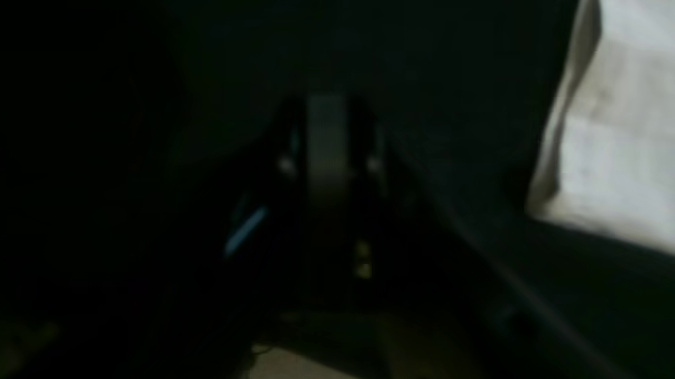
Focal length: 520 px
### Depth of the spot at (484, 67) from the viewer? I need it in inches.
About 6.7 inches from the camera.

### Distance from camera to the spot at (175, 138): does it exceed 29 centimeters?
no

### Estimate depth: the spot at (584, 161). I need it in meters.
Roughly 0.171 meters.

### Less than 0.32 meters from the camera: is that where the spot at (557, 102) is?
yes

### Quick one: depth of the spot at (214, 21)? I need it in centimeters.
Its depth is about 16.2 centimeters.

